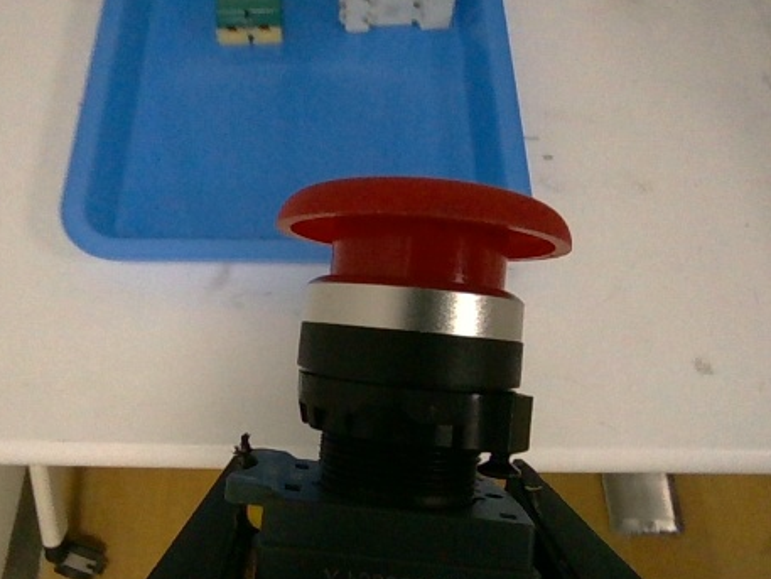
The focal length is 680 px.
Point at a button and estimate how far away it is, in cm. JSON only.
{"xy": [422, 306], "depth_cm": 7.7}
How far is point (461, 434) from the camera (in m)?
0.076
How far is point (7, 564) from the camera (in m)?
0.990
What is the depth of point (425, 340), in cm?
7.7
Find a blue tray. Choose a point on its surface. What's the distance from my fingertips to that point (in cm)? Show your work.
Where the fingertips would meet: pixel (370, 455), depth ≈ 10.2 cm
Blue tray: pixel (296, 154), depth ≈ 42.1 cm
Forward = object depth - fingertip depth = 42.1 - 10.2 = 31.9 cm
Right of the fingertips ≈ -1.9 cm
Down from the fingertips ≈ -12.1 cm
Total distance = √(forward² + right² + down²) = √(31.9² + (-1.9)² + (-12.1)²) = 34.2 cm
